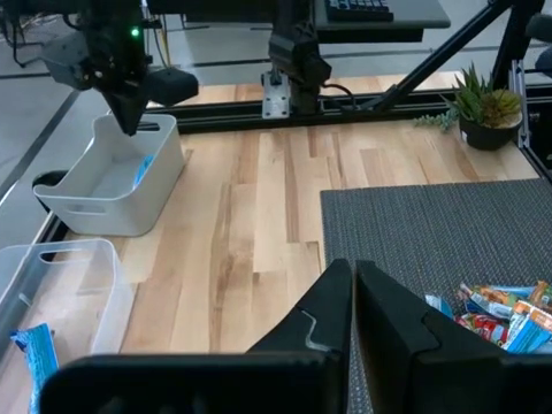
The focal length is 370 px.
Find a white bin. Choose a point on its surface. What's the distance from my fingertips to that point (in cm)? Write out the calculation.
Where the fingertips would meet: at (351, 275), depth ≈ 11.0 cm
White bin: at (105, 206), depth ≈ 46.8 cm
Ahead = object depth - fingertip depth = 46.8 - 11.0 = 35.8 cm
Right of the fingertips ≈ -27.8 cm
Down from the fingertips ≈ -2.4 cm
Straight-line distance = sqrt(ahead^2 + right^2 + down^2) = sqrt(35.8^2 + (-27.8)^2 + (-2.4)^2) = 45.4 cm
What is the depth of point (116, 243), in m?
0.515
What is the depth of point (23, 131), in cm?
220.4
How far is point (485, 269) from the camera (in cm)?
46.9
